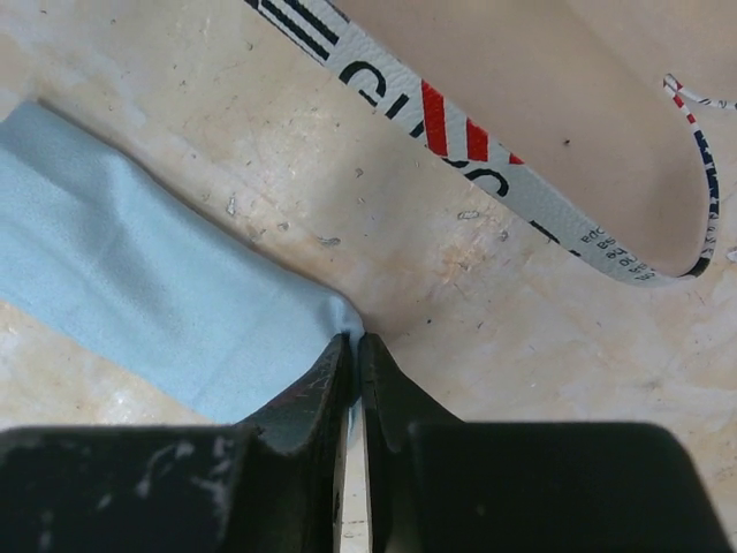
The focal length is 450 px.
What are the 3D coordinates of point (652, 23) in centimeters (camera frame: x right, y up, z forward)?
(7.4, 6.7, 11.6)

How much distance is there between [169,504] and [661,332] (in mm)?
161

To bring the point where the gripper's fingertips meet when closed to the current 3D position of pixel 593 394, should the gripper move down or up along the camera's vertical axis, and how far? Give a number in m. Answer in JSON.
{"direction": "down", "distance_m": 0.020}

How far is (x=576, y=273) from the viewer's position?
0.141 m

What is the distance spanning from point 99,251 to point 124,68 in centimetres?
5.4

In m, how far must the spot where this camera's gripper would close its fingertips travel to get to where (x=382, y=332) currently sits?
0.009

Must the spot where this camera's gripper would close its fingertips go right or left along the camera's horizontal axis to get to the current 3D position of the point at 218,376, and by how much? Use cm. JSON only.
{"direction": "left", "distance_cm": 4.8}

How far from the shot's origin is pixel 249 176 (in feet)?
0.436

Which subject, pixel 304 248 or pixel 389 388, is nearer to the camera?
pixel 389 388

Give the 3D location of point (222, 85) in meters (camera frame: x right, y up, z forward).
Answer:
(-0.040, 0.054, 0.124)

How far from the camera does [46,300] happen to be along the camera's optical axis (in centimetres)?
14.5

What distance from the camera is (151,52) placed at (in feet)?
0.398

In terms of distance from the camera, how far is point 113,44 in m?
0.121

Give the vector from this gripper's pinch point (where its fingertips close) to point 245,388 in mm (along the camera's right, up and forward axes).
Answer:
(-39, -18, 8)

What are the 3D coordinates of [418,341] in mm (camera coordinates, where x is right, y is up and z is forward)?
(17, -20, 151)

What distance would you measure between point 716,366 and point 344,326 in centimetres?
12.7

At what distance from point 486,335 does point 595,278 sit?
0.039m

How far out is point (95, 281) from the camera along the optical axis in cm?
14.0

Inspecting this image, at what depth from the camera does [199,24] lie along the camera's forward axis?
0.119 meters

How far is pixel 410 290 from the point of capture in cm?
14.4

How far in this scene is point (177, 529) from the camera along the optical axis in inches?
1.15

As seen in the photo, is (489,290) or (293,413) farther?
(489,290)

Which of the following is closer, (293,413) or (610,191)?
(293,413)

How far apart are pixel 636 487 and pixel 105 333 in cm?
15.8

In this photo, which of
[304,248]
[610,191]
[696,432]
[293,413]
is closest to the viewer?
[293,413]

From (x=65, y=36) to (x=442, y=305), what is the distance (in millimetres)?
132

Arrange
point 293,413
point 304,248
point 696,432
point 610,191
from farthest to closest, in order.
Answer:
point 696,432 → point 304,248 → point 610,191 → point 293,413
